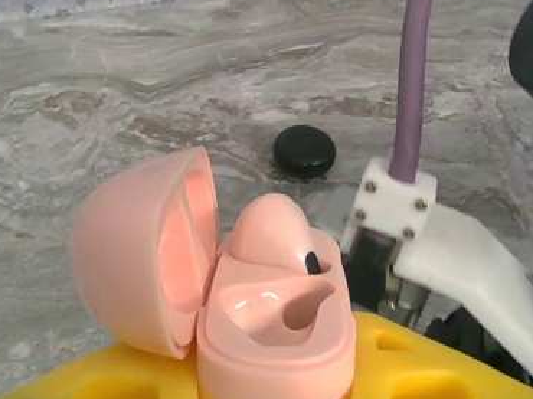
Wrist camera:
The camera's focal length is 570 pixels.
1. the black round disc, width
Maybe 4.8 centimetres.
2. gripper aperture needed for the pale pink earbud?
Maybe 1.2 centimetres.
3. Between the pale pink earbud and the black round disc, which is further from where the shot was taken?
My answer is the black round disc.
